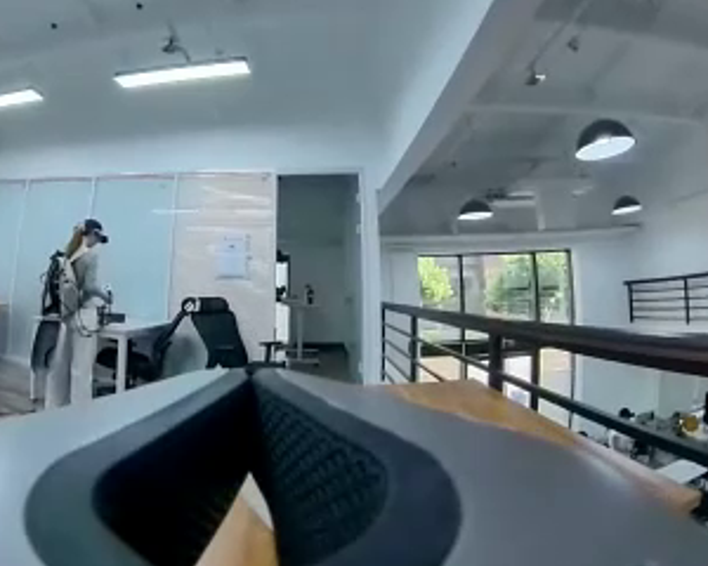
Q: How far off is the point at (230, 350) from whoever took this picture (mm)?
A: I'd say 2744 mm.
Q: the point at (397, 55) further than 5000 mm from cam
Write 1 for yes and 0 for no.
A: 0
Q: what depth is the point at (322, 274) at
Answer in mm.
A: The camera is 6397 mm from the point at (322, 274).
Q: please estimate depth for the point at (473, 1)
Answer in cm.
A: Looks like 121 cm.
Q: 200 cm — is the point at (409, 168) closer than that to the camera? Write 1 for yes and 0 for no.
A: 0
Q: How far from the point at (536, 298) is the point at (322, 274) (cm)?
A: Roughly 422 cm.
